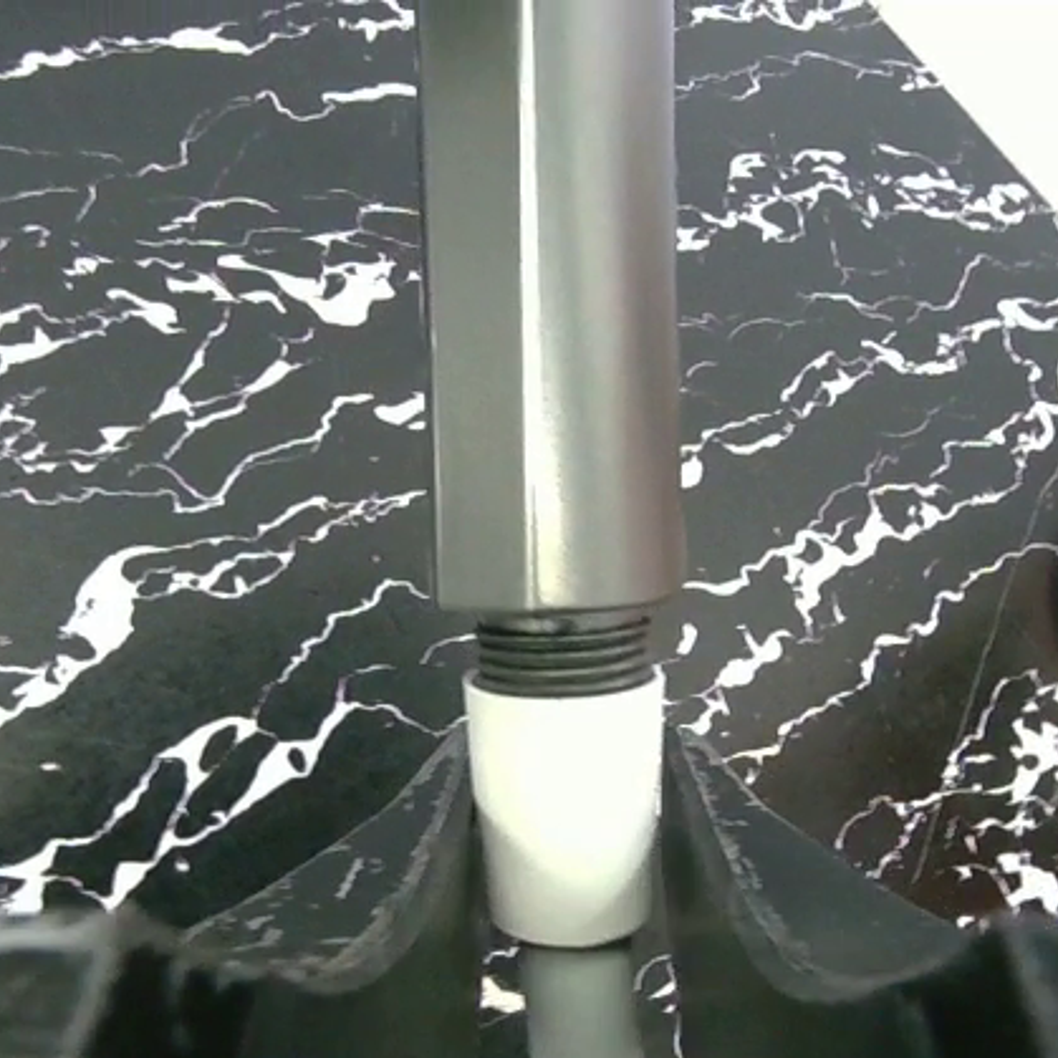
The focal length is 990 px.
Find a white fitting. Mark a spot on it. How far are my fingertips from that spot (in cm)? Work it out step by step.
Where the fingertips would meet: pixel (578, 745), depth ≈ 14.9 cm
White fitting: pixel (566, 768), depth ≈ 11.0 cm
Ahead = object depth − fingertip depth = 11.0 − 14.9 = -3.9 cm
Right of the fingertips ≈ -0.1 cm
Down from the fingertips ≈ -0.2 cm
Straight-line distance = √(ahead² + right² + down²) = √((-3.9)² + (-0.1)² + (-0.2)²) = 3.9 cm
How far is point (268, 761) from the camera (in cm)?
25.4
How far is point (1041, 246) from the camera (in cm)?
51.8
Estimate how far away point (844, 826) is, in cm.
30.7
